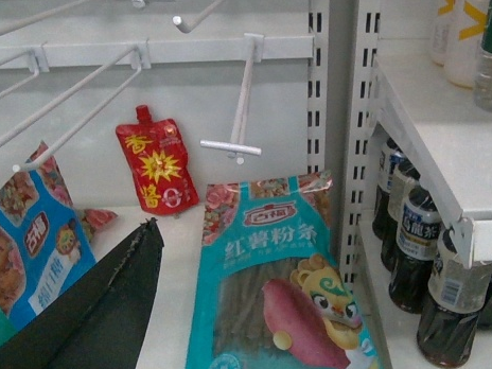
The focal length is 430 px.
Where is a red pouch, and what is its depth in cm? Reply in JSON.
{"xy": [158, 161], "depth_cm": 63.6}
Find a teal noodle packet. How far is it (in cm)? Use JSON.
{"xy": [285, 292], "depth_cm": 47.6}
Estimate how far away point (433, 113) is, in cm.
43.8
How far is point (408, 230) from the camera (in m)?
0.52
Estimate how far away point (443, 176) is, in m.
0.34
